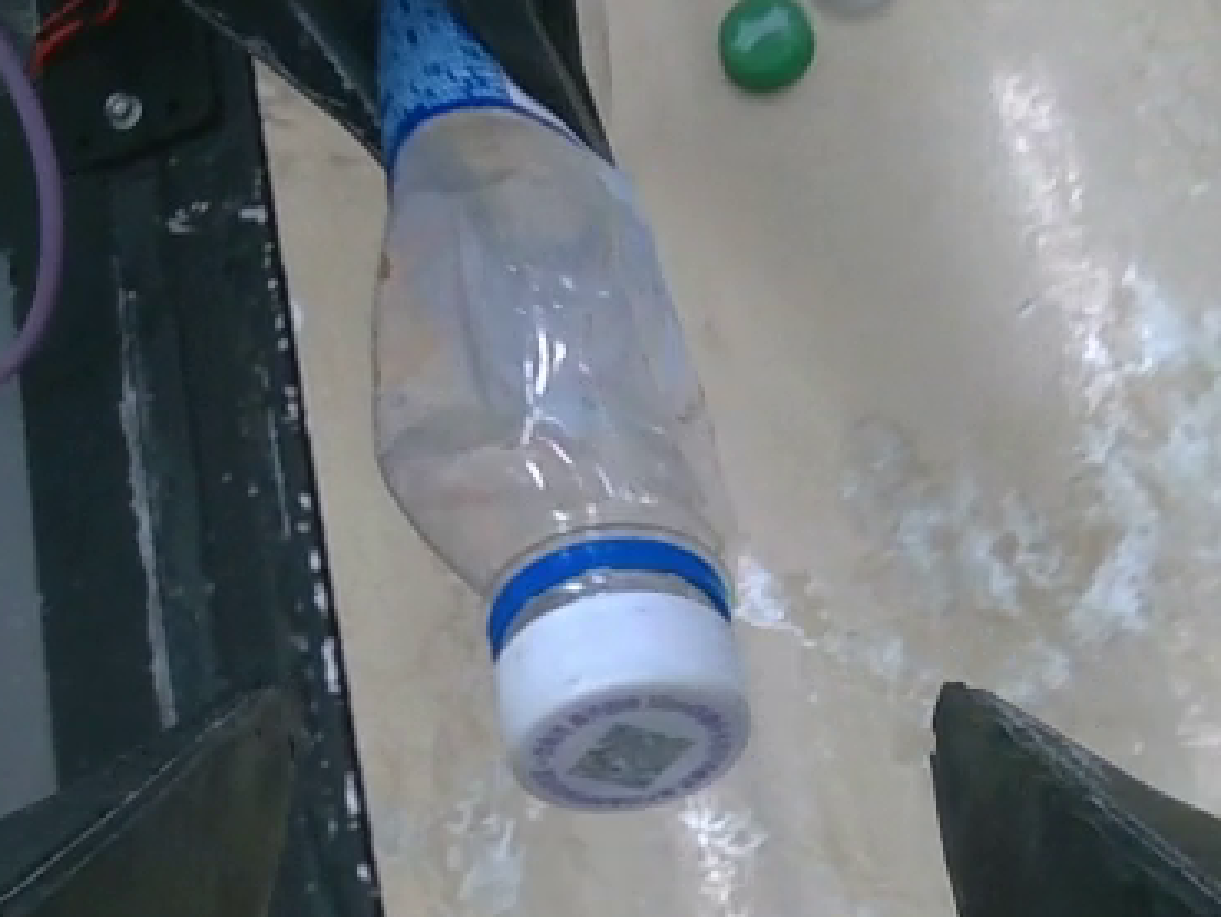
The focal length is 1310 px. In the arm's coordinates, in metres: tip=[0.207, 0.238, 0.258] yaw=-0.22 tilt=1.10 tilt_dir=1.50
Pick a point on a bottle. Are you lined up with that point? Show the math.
Bottle: at (537, 395)
Going straight down, the gripper lands at: (606, 719)
Gap right in the image ~ -0.011 m
Gap up in the image ~ 0.042 m
Image right, in the arm's axes = (cos(yaw), sin(yaw)) = (cos(-0.22), sin(-0.22)) = (0.976, -0.218)
Image up, in the arm's axes = (-sin(yaw), cos(yaw)) = (0.218, 0.976)
Move = gap right * image right + gap up * image up = -0.011 * (0.976, -0.218) + 0.042 * (0.218, 0.976) = (-0.002, 0.043) m
New position = tip + move = (0.207, 0.238) + (-0.002, 0.043) = (0.205, 0.281) m
Distance to move = sqrt((-0.002)**2 + 0.043**2) = 0.043 m
Lined up (within 0.02 m)? 0.043 >= 0.02, so no
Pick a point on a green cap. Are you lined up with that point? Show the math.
Green cap: at (766, 38)
Going straight down, the gripper lands at: (606, 719)
Gap right in the image ~ -0.014 m (as if seen from straight overhead; perspective puts the point's pixel right of the landing spot)
Gap up in the image ~ 0.229 m
Image right, in the arm's axes = (cos(yaw), sin(yaw)) = (cos(-0.22), sin(-0.22)) = (0.976, -0.218)
Image up, in the arm's axes = (-sin(yaw), cos(yaw)) = (0.218, 0.976)
Move = gap right * image right + gap up * image up = -0.014 * (0.976, -0.218) + 0.229 * (0.218, 0.976) = (0.036, 0.227) m
New position = tip + move = (0.207, 0.238) + (0.036, 0.227) = (0.243, 0.465) m
Distance to move = sqrt(0.036**2 + 0.227**2) = 0.230 m
Lined up (within 0.02 m)? 0.230 >= 0.02, so no
